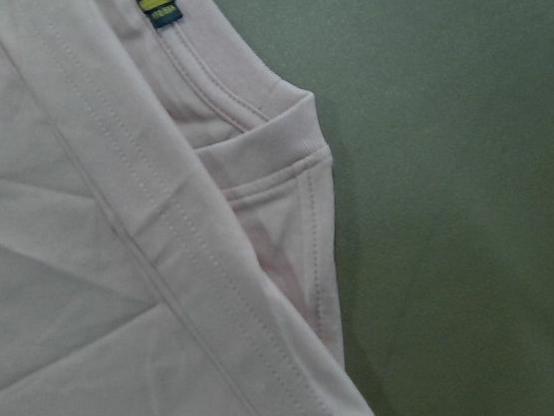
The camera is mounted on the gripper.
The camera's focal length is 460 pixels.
[request] does the tag at pixel (159, 6) exceed 80 mm in distance from the camera
Reply YES or NO.
[reply] YES
[request] Distance of the surface at (414, 279) relative to the tag at pixel (159, 6)?
[reply] ~130 mm
[request] From this vantage point, how far off is the surface at (377, 229)?
[reply] ~155 mm
[request] How much distance separates the camera from the surface at (123, 232)?
[reply] ~159 mm
[request] Any idea how far the surface at (94, 23) is from the surface at (377, 229)?
[reply] ~122 mm
[request] How far would I have to move to get from the surface at (183, 13) to the surface at (123, 232) in a straight line?
[reply] ~80 mm
[request] What's the depth of the surface at (183, 13) in this frame?
[reply] ~166 mm
